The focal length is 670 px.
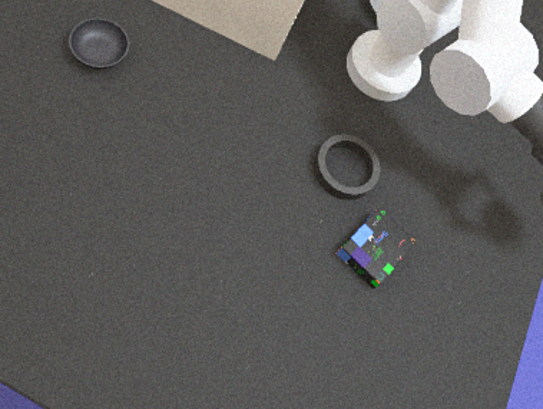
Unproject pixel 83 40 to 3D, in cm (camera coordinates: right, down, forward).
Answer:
(-27.8, -24.2, 97.6)

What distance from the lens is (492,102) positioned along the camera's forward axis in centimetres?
81.2

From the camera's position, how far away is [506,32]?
790 mm

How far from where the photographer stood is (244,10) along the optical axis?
0.98 m

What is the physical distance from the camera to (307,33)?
3.589ft

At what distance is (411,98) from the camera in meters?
1.10

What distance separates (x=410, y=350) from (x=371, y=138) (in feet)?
1.06

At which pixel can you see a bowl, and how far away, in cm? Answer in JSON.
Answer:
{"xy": [99, 43], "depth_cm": 98.3}

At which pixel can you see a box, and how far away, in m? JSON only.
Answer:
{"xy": [376, 248], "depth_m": 0.951}

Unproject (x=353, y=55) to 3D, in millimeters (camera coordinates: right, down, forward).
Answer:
(131, -239, 1061)

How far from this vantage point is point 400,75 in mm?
1063

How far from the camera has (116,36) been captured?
3.240ft

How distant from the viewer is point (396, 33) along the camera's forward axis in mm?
955
